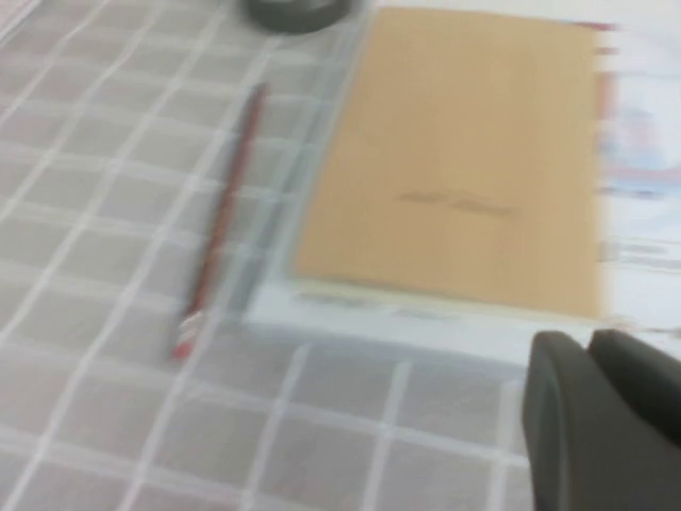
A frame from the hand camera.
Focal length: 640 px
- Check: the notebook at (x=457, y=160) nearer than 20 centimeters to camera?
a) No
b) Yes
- a) No
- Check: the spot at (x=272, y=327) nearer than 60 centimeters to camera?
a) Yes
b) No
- a) Yes
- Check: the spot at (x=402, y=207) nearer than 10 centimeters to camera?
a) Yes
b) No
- b) No
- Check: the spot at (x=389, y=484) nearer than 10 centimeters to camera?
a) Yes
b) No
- b) No
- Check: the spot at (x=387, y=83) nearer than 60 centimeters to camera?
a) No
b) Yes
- b) Yes
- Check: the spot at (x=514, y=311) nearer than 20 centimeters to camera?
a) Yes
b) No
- b) No
